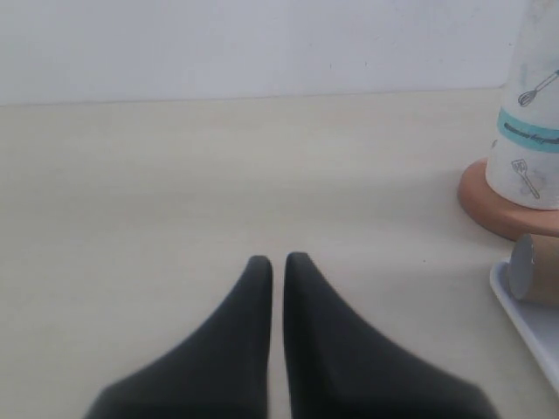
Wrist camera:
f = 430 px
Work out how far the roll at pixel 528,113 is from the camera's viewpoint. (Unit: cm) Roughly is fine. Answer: 33 centimetres.
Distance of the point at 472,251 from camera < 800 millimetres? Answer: Yes.
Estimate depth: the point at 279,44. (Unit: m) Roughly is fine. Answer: 0.60 metres.
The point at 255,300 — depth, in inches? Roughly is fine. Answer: 4 inches.
